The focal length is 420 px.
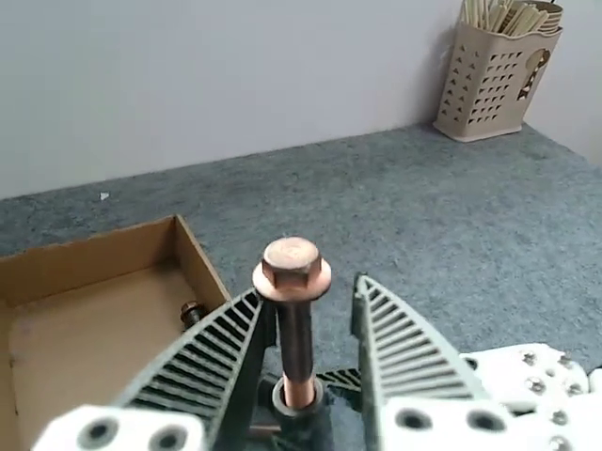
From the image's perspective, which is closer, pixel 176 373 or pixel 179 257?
pixel 176 373

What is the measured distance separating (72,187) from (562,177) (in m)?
0.629

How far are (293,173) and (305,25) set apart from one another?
172 millimetres

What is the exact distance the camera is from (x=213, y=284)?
325 millimetres

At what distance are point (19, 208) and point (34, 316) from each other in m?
0.155

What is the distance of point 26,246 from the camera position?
397 mm

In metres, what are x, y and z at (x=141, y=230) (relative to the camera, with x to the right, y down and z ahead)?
(-0.137, 0.004, 0.365)

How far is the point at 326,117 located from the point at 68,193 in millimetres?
335

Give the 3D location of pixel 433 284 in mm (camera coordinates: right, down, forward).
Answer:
(127, 56, 408)

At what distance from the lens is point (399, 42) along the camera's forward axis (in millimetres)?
573

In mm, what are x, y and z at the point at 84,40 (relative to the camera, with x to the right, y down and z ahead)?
(-202, -173, 397)

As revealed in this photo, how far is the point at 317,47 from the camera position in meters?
0.518

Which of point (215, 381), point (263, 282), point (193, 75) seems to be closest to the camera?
point (215, 381)

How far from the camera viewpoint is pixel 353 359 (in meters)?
0.335

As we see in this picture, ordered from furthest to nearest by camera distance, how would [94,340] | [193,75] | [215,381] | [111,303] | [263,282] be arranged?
[193,75] → [111,303] → [94,340] → [263,282] → [215,381]

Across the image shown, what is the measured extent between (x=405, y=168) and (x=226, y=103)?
250mm

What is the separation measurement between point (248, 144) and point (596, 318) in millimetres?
424

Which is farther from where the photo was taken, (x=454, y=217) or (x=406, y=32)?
(x=406, y=32)

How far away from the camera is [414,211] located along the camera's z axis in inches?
19.61

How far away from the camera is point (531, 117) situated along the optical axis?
0.783 meters

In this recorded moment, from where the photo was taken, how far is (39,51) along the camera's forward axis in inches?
15.16

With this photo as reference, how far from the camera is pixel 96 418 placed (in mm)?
74

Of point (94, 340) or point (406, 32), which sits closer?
point (94, 340)
